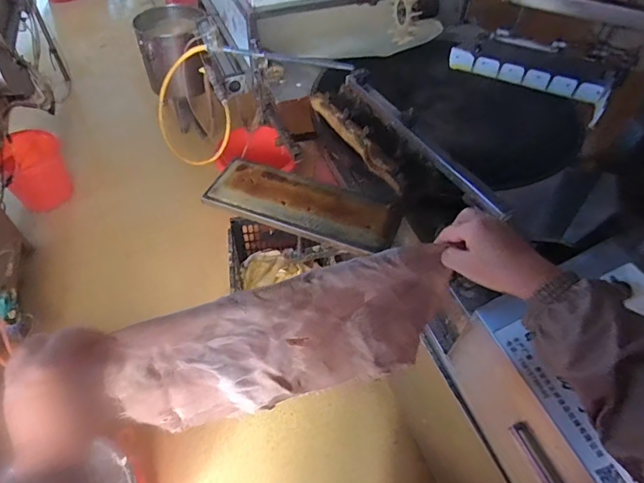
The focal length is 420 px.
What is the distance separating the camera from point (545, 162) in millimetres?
1228

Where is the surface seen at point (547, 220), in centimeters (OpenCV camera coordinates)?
(49.7, -4.7, 96.3)

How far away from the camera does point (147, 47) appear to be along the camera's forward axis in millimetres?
2069

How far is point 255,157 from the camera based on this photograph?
165.7cm

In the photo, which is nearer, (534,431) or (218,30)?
(534,431)

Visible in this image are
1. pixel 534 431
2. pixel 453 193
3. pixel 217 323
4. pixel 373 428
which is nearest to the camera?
pixel 217 323

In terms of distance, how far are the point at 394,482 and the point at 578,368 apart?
1045mm

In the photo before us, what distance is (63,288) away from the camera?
1723 millimetres

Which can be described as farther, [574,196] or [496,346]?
[574,196]

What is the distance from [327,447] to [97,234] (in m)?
1.369

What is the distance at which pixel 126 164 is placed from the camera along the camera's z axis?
7.065 ft

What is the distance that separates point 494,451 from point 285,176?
71.0 cm

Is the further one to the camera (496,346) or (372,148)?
(372,148)

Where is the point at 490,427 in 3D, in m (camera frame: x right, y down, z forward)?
(0.319, 0.355, 0.828)

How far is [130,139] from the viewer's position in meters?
2.276

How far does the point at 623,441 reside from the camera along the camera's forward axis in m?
0.352

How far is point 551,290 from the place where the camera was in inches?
15.55

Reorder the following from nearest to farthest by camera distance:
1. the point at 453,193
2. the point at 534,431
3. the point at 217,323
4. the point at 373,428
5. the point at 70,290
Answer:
1. the point at 217,323
2. the point at 534,431
3. the point at 453,193
4. the point at 373,428
5. the point at 70,290

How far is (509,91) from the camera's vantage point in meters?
1.214

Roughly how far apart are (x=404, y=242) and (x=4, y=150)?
1.602 m

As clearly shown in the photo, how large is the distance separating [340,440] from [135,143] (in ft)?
6.066

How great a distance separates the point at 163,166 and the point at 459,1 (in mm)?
1563

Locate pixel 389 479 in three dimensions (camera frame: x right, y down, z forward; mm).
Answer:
(192, 689, 1240)
